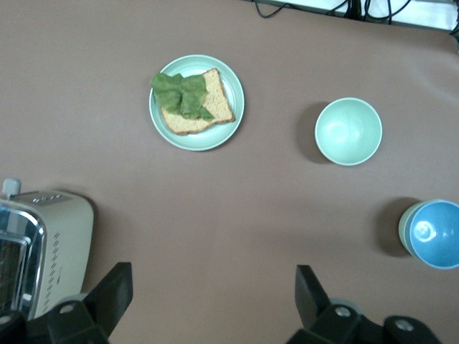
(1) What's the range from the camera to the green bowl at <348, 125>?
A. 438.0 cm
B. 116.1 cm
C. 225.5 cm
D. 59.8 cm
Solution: D. 59.8 cm
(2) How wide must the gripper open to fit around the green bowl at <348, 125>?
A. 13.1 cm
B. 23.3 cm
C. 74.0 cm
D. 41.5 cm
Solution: A. 13.1 cm
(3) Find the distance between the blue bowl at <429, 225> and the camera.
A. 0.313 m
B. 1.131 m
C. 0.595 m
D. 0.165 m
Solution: C. 0.595 m
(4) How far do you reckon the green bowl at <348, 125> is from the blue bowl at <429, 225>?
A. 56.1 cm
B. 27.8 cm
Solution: B. 27.8 cm
